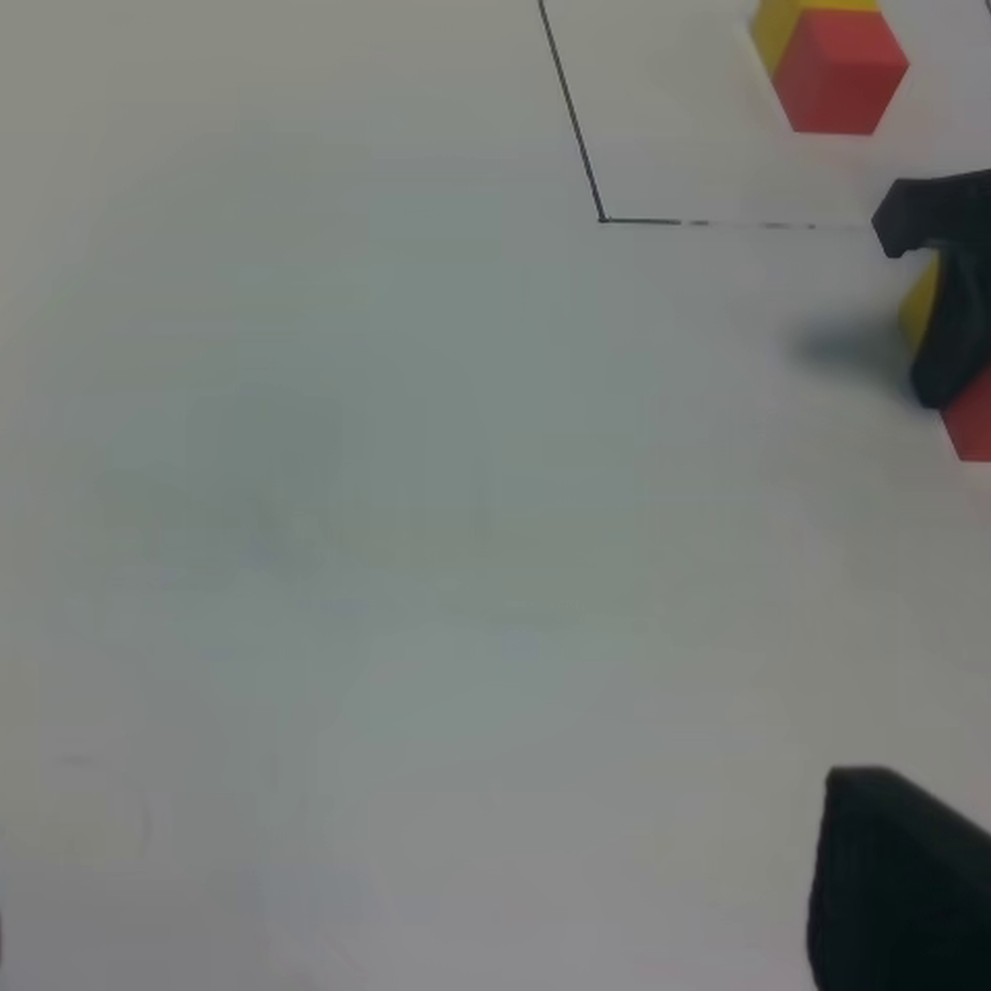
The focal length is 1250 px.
1. Align with the yellow block at (917, 308): left or right?
That's right.
2. What's the remaining forward stroke to the yellow block at (917, 308)? No need to be exact.
Looks like 0.39 m.
